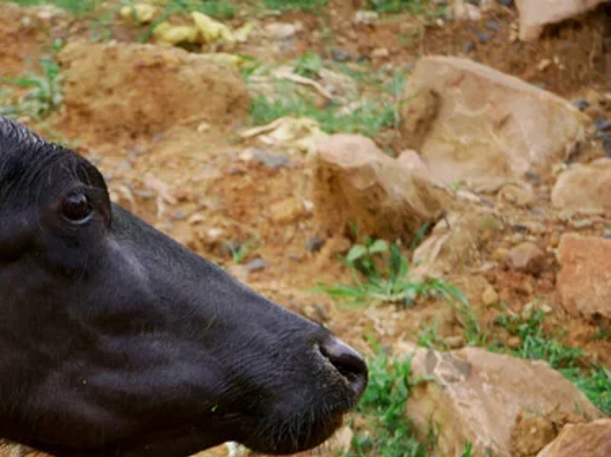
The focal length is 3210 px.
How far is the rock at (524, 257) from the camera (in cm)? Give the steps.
Opposite edges: (505, 257), (547, 257)
Physical size ~ 21.8 cm
Size in the image = 547 - 505 = 42 px
Distance = focal length * physical size / size in the image = 3210 * 21.8 / 42 = 1666.1 cm
